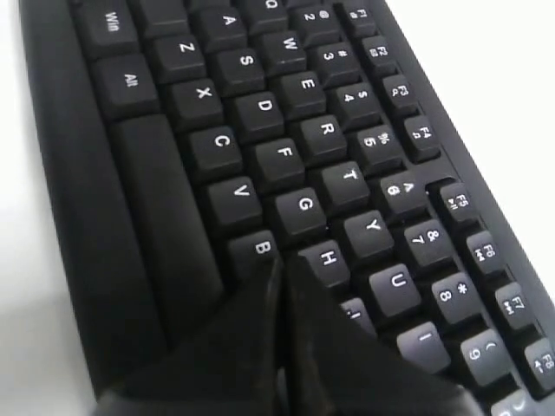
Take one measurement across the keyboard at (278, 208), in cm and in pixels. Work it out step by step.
Physical span ≈ 15.3 cm
Opposite edges: (53, 208), (499, 208)
Apparent span = 499 − 53 = 446 px
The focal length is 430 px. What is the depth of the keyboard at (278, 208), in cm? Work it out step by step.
Distance from the camera = focal length × physical span / apparent span = 430 × 15.3 / 446 = 14.8 cm
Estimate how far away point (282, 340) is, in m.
0.106
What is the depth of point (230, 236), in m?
0.132
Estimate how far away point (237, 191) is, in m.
0.136
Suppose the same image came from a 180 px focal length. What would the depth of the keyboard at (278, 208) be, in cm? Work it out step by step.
Distance from the camera = focal length × physical span / apparent span = 180 × 15.3 / 446 = 6.2 cm
